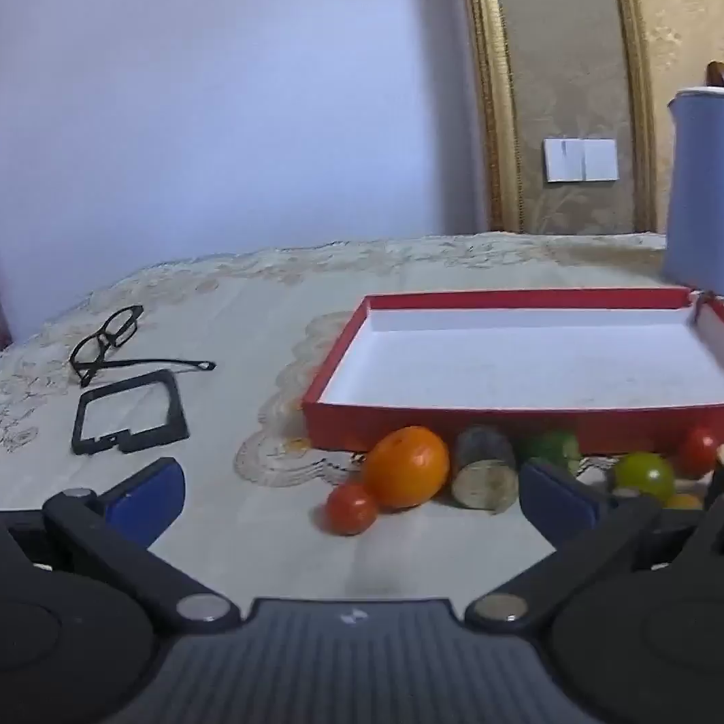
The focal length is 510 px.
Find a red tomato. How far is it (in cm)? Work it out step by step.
Pixel: (350, 505)
Opposite edges: (332, 490), (363, 530)
Apparent span = √((363 - 332)² + (530 - 490)²) = 51 px
Physical span ≈ 2.5 cm
Distance = focal length × physical span / apparent span = 510 × 2.5 / 51 = 25.0 cm
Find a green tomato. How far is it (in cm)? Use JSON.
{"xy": [644, 472], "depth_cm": 20.9}
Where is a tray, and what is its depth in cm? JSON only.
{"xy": [629, 367], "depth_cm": 34.7}
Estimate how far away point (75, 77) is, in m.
0.92
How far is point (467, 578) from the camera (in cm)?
20.5
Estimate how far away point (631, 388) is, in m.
0.32
